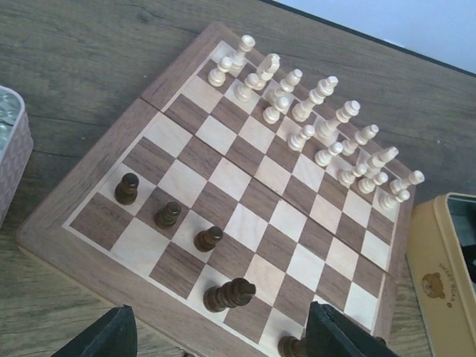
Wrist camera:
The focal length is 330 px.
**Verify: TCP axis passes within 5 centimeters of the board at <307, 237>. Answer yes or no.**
no

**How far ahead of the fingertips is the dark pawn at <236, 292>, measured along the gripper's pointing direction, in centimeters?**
7.9 centimeters

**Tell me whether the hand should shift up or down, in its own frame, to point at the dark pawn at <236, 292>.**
down

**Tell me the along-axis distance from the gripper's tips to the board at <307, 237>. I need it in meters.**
0.175 meters

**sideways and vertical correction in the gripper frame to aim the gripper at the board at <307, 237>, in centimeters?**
right: 7.4 centimeters and down: 7.4 centimeters

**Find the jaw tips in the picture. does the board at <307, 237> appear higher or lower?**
higher

